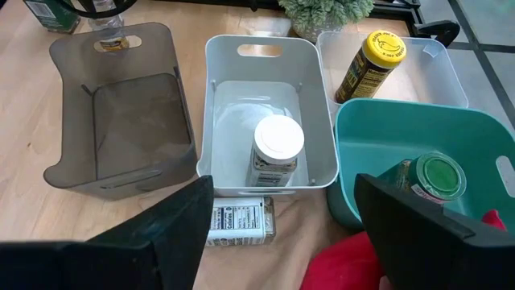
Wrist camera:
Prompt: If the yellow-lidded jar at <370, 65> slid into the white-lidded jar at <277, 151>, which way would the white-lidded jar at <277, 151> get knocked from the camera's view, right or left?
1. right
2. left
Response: 2.

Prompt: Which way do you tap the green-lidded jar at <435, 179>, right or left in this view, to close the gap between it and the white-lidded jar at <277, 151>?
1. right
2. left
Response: 2.

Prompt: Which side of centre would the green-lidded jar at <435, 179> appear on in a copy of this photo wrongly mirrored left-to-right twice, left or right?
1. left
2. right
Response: 2.

